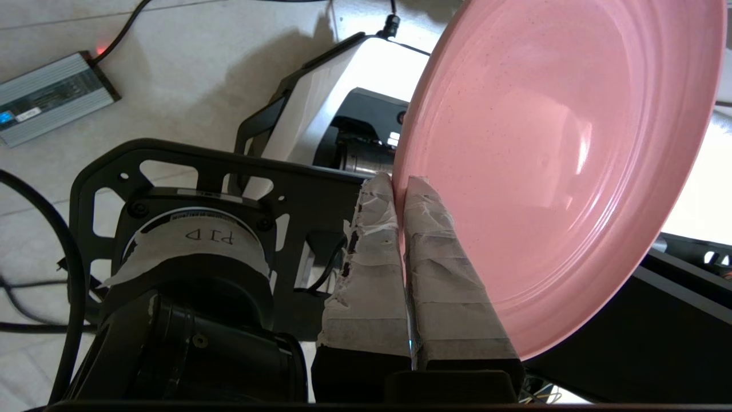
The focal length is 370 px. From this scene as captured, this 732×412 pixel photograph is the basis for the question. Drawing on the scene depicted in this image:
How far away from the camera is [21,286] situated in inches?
33.87

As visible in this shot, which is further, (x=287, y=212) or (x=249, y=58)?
(x=249, y=58)

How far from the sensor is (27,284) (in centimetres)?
86.1

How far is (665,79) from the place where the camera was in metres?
0.192

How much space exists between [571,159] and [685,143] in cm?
6.2

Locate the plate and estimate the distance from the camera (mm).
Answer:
(549, 166), 195 mm

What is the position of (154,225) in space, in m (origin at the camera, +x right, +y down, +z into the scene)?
(-0.131, 0.009, 0.229)

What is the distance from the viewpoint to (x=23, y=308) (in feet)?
2.898

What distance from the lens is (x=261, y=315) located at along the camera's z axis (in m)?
0.201

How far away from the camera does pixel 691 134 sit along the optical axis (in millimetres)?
196

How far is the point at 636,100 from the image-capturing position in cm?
19.9

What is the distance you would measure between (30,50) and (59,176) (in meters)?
0.248

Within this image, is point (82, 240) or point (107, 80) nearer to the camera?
point (82, 240)

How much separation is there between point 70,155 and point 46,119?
9.7 centimetres

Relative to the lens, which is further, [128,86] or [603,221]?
[128,86]

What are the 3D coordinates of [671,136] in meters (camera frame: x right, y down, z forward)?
(0.167, -0.041, 0.202)

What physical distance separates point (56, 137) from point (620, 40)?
95.2cm

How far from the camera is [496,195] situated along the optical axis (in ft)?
0.613
